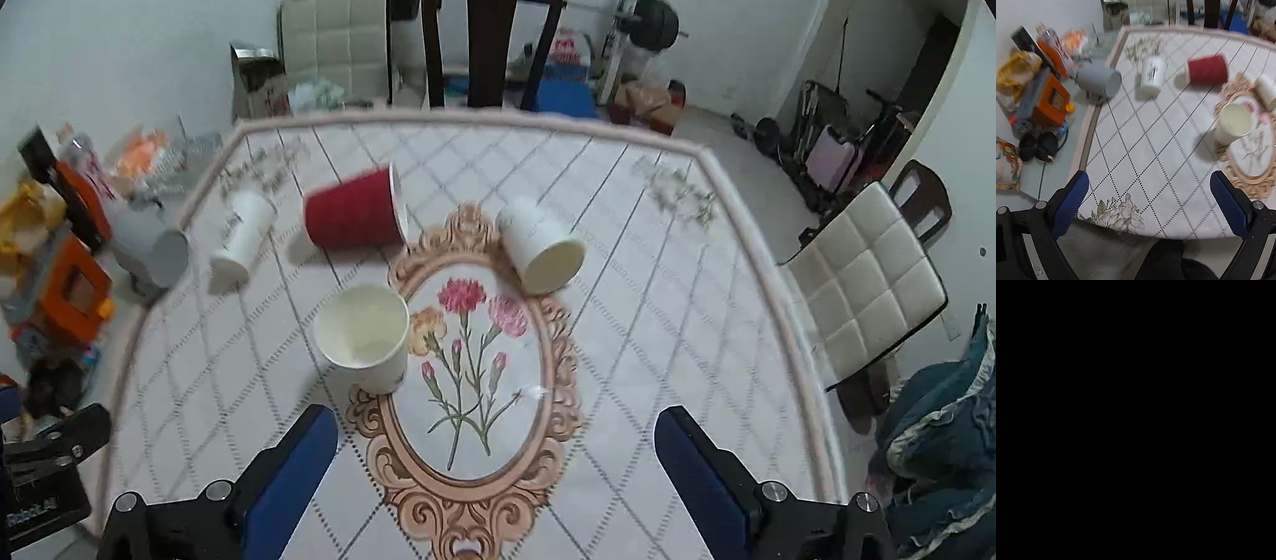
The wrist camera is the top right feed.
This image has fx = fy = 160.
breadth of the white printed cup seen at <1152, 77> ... 6.1 cm
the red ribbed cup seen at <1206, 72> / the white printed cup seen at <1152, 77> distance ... 13.8 cm
